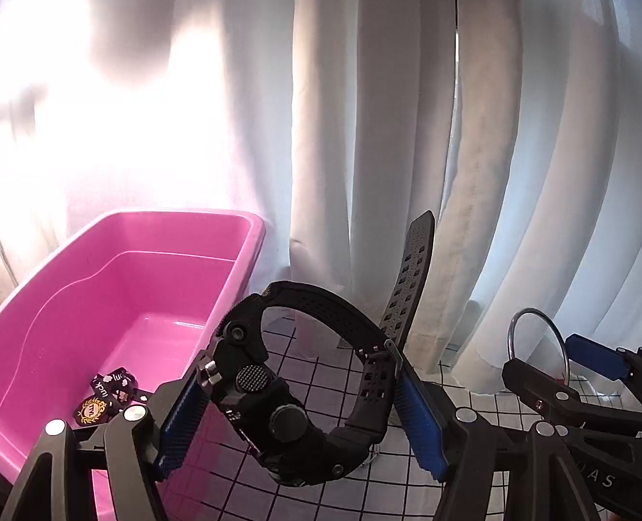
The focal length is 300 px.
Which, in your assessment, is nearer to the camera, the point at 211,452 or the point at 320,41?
the point at 320,41

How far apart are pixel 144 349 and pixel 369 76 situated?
0.451m

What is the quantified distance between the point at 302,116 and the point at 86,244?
1.014ft

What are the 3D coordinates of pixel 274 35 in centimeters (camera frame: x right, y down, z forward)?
(-4.2, -23.1, 23.6)

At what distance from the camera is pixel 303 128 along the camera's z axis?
0.262 meters

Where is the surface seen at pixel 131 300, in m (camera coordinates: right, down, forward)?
(-0.296, 0.059, 0.394)

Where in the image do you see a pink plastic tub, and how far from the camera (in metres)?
[107, 322], 0.339 metres

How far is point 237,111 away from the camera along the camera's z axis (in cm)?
26.9

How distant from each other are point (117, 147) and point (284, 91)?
260 mm

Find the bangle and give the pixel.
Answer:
(537, 337)

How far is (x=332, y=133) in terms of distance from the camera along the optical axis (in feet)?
0.869

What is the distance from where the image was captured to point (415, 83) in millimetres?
247

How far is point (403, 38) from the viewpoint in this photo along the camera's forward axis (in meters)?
0.221

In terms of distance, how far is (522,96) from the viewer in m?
0.248

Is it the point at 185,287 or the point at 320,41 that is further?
the point at 185,287

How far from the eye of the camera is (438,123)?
0.261m

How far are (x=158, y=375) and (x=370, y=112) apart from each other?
40.9cm

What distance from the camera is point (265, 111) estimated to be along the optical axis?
278 millimetres

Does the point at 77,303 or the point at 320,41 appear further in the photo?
the point at 77,303
